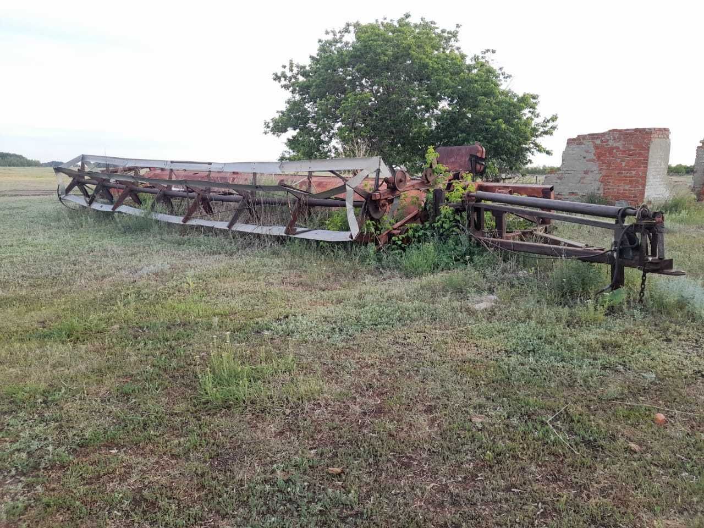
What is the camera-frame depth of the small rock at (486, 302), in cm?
507.8
